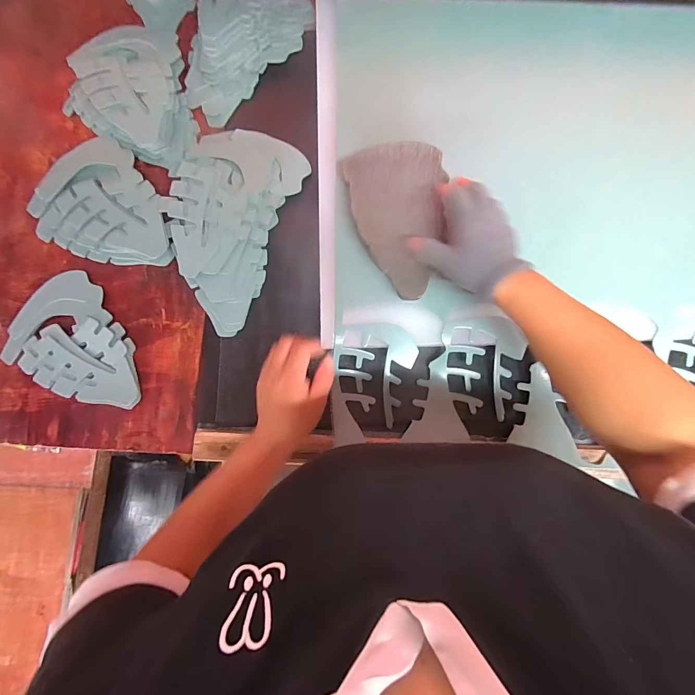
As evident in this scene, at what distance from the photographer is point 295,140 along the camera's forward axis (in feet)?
1.642

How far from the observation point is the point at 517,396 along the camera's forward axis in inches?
17.71

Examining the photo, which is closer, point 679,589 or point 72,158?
point 679,589

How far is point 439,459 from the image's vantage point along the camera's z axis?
0.266 meters

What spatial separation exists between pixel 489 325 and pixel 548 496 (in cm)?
24.8

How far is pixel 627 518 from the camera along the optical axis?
204mm

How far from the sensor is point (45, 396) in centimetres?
46.3

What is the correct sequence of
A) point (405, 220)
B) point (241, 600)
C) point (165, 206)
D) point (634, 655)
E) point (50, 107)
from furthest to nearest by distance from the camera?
point (50, 107) → point (165, 206) → point (405, 220) → point (241, 600) → point (634, 655)

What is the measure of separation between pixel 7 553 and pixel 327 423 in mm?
642

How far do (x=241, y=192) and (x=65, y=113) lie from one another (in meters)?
0.297

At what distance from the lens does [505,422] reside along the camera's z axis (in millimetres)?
444

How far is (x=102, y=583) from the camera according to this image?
0.923 feet

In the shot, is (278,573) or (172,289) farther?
(172,289)

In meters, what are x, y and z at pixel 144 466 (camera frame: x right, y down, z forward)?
(-0.595, 0.346, 1.071)

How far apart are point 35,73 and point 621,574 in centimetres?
85.0

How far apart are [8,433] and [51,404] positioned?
0.199 feet

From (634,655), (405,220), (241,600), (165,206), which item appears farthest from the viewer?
(165,206)

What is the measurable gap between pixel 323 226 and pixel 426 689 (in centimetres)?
43.8

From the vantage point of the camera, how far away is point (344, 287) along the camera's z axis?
0.452 metres

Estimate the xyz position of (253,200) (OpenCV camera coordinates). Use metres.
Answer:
(-0.121, -0.190, 0.473)

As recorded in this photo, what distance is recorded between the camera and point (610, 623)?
0.514 feet

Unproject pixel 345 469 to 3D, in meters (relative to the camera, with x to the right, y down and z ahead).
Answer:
(-0.001, 0.089, 0.268)

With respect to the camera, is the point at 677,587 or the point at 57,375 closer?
the point at 677,587
